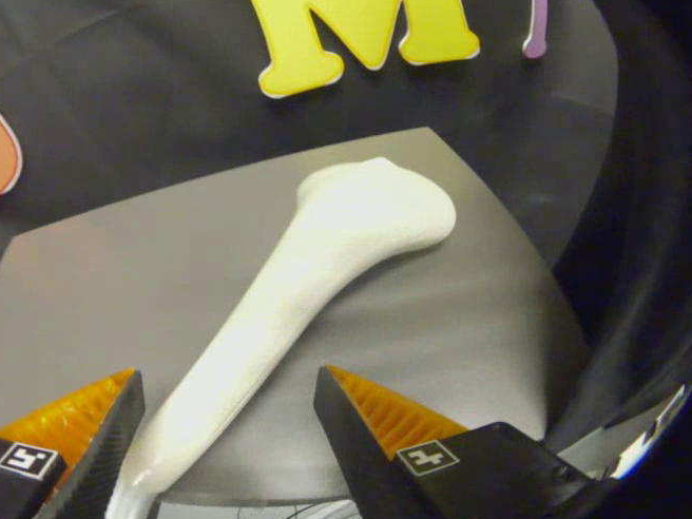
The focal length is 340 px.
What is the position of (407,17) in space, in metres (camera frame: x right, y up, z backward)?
(0.129, 0.377, -0.356)

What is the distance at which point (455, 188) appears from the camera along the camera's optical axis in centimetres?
25.6

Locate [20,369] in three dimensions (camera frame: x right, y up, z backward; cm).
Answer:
(-21.7, -10.0, -14.4)

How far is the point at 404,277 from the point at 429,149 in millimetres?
174

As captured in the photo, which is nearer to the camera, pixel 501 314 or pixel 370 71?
pixel 501 314

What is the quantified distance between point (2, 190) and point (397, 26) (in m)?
0.697

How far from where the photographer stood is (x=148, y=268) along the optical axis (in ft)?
0.695

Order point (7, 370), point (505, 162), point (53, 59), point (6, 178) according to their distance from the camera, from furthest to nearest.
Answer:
point (505, 162)
point (6, 178)
point (53, 59)
point (7, 370)

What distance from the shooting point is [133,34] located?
26.1 cm

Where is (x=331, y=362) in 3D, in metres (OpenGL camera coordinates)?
(-0.004, -0.058, -0.163)

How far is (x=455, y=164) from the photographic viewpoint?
281mm

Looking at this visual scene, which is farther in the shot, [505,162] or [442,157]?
[505,162]

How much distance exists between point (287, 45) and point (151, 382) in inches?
17.56

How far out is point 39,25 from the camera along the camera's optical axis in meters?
0.179

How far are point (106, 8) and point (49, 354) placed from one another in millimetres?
440

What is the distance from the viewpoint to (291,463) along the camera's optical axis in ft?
0.418

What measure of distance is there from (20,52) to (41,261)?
337 millimetres

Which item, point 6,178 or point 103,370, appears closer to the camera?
point 103,370

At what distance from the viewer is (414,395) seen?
0.490 ft

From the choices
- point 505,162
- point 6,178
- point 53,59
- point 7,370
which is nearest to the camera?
point 7,370

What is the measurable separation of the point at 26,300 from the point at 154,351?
0.159 metres

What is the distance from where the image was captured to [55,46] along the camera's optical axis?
217 mm

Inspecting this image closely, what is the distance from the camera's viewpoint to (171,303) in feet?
0.623
